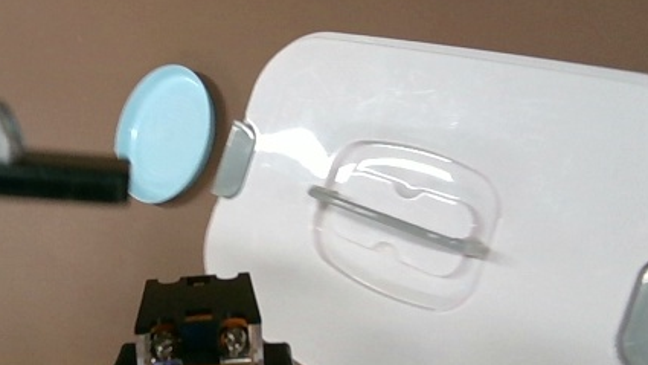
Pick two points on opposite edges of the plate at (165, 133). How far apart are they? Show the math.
Physical span ≈ 18.1 cm
Edges: (148, 201), (182, 67)
Span in pixels = √((182 − 148)² + (201 − 67)²) = 138 px
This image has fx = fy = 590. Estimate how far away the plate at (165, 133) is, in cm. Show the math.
Distance from the camera = focal length × physical span ÷ span in pixels = 590 × 18.1 ÷ 138 = 77.4 cm
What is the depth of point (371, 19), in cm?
61.2
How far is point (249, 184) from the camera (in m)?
0.478
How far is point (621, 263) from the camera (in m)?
0.300
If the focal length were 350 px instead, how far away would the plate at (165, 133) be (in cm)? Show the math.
Distance from the camera = focal length × physical span ÷ span in pixels = 350 × 18.1 ÷ 138 = 45.9 cm
